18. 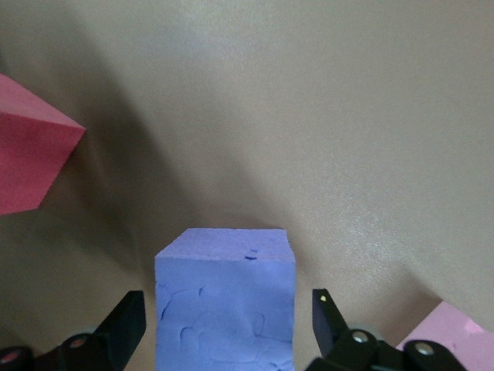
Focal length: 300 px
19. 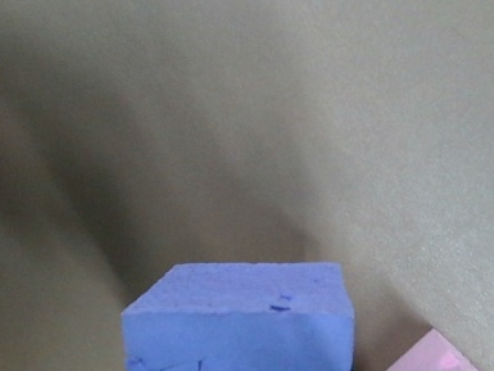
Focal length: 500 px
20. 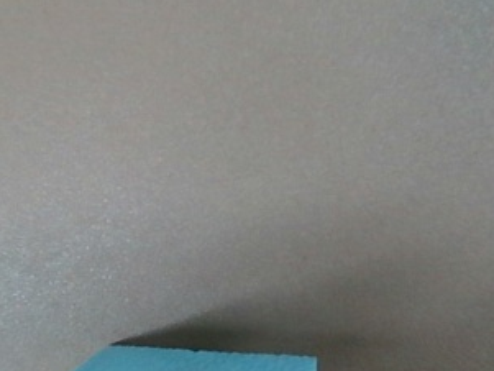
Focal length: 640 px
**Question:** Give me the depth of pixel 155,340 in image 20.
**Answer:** 0.171m

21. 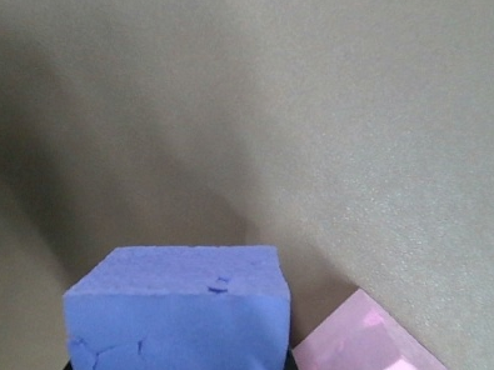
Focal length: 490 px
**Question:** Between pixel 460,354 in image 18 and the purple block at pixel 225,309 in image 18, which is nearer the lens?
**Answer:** The purple block at pixel 225,309 in image 18

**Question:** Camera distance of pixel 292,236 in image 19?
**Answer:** 0.202m

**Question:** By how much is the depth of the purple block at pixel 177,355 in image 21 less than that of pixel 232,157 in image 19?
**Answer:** 0.082m

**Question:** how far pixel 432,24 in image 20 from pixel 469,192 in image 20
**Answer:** 0.040m

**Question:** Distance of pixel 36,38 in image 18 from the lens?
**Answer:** 0.177m

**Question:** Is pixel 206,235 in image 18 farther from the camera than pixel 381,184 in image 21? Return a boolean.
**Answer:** False

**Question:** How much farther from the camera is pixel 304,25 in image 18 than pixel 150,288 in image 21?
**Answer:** 0.051m

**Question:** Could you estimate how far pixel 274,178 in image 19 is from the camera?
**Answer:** 0.201m

